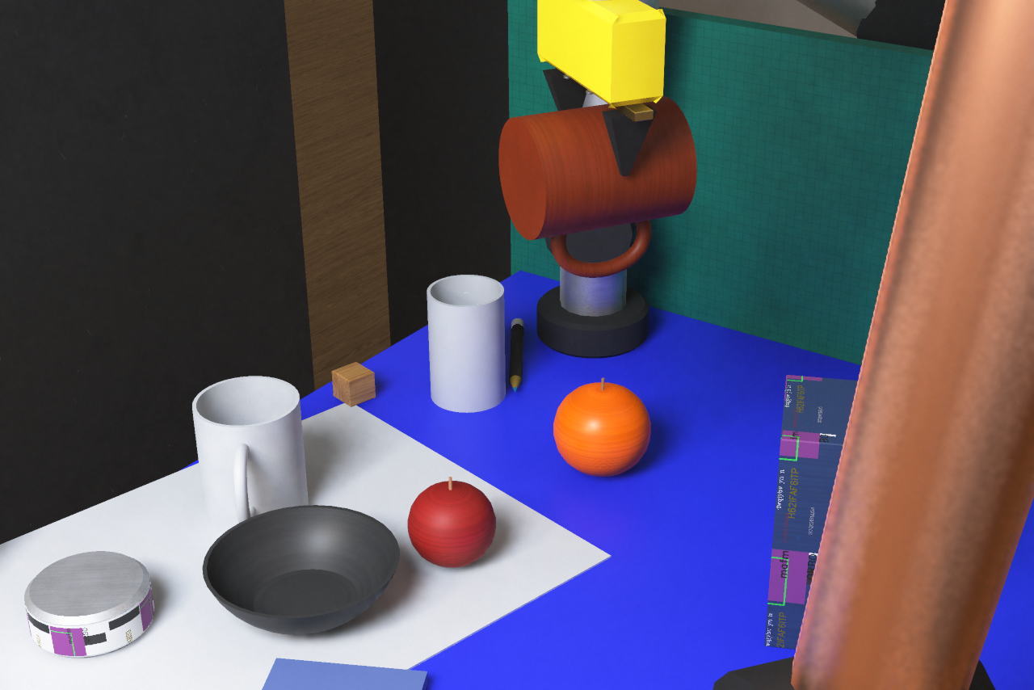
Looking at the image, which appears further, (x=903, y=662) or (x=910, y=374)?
(x=903, y=662)

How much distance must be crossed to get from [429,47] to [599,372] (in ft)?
4.871

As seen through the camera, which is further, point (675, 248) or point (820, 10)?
point (675, 248)

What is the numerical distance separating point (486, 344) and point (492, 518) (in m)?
0.238

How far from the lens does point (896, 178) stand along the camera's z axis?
1.320 m

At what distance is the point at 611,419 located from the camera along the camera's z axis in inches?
47.26

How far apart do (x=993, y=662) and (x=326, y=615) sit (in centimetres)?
45.0

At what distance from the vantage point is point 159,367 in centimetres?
167.8

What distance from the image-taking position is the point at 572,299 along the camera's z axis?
1431 millimetres

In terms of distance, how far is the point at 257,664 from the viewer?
3.374 ft

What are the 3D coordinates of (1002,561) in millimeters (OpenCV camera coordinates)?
(201, 89, 627)

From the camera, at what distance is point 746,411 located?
4.382 feet

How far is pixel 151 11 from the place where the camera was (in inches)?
60.61

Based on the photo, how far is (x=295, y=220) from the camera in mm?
1802

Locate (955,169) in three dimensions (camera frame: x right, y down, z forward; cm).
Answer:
(15.1, -6.1, 52.5)

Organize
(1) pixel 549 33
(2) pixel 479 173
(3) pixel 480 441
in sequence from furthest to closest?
(2) pixel 479 173 > (3) pixel 480 441 > (1) pixel 549 33

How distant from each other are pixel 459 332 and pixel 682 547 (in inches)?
11.20
